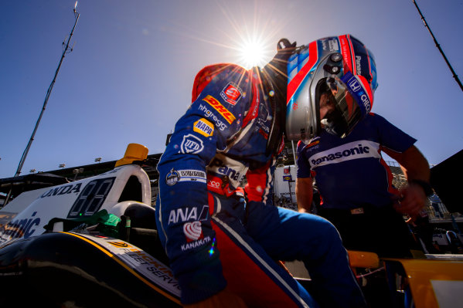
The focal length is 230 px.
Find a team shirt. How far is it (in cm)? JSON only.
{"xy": [353, 164], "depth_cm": 97.1}
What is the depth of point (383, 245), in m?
0.857
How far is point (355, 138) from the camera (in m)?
0.982
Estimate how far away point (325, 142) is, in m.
1.063
